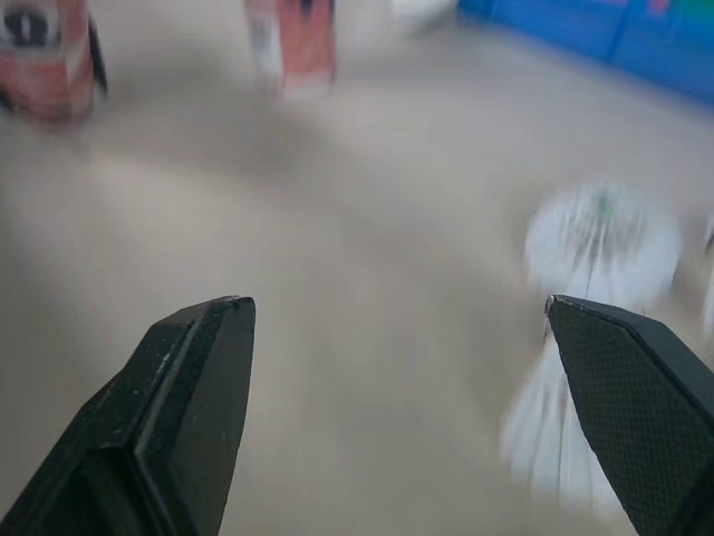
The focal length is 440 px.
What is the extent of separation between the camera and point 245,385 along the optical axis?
0.088 metres

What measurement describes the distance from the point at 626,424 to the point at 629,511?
0.014 m

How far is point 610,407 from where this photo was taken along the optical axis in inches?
2.99

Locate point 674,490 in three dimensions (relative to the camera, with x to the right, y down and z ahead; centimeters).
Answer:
(4.5, 3.2, 6.1)

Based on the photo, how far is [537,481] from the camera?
0.153m

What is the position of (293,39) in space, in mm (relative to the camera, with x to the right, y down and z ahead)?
(-47, -171, 324)

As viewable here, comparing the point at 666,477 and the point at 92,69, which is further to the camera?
the point at 92,69

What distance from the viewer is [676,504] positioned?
0.060 meters

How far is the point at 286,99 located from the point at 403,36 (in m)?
0.152

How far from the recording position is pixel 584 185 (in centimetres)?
26.0

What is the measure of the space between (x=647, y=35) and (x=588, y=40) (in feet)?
0.154

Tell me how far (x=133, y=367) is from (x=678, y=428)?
0.258 ft

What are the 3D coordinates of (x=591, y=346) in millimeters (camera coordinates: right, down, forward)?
(45, 15, 83)

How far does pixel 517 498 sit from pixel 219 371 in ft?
0.412

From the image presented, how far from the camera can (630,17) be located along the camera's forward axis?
1.103ft

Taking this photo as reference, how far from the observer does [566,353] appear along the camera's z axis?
0.309 ft

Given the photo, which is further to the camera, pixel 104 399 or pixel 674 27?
pixel 674 27

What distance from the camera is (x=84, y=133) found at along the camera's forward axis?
30.1 centimetres

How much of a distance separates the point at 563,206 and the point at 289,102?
0.209 metres

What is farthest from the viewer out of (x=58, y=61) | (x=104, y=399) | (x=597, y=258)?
(x=58, y=61)

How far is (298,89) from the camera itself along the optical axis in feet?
1.123

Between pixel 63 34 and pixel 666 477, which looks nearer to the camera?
pixel 666 477

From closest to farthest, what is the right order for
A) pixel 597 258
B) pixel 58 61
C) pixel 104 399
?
1. pixel 104 399
2. pixel 597 258
3. pixel 58 61
